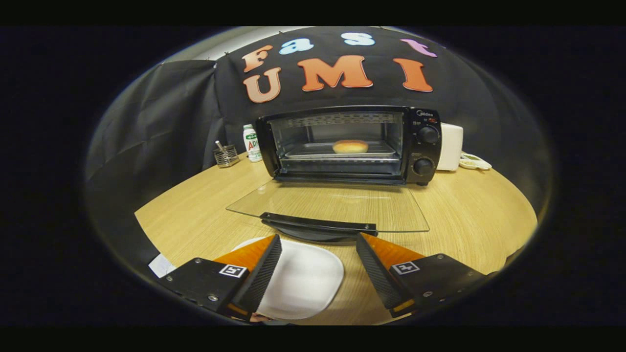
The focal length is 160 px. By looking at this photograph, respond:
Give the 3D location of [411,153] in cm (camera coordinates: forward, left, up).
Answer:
(25.2, -17.4, 5.5)

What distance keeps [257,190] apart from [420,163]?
1.233 feet

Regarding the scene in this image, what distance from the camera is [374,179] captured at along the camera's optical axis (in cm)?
31.6

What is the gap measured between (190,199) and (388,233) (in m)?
0.530

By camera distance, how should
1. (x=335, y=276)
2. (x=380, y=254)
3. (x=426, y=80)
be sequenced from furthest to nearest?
(x=426, y=80)
(x=335, y=276)
(x=380, y=254)

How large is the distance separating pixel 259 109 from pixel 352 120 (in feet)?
2.852

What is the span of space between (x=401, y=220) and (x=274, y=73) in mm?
1048

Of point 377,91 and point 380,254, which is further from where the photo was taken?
point 377,91

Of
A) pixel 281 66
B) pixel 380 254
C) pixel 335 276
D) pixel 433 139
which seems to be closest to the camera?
pixel 380 254

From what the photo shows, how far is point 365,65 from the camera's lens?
1.866ft

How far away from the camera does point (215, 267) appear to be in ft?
0.215

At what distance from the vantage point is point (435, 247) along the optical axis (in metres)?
0.148

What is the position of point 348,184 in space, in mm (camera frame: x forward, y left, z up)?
(344, -68, -13)

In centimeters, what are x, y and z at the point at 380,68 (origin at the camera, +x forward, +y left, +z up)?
(55.3, -32.1, 65.3)

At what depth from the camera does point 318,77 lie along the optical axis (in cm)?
70.3

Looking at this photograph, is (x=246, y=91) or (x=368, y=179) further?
(x=246, y=91)

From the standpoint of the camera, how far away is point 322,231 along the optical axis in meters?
0.190

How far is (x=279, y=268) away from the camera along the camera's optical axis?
15.4 centimetres

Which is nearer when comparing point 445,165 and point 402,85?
point 445,165

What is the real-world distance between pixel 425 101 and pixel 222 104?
4.528 ft

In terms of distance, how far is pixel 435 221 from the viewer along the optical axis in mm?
192

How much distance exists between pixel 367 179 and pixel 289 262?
0.241 m

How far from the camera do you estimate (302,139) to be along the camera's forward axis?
0.487m
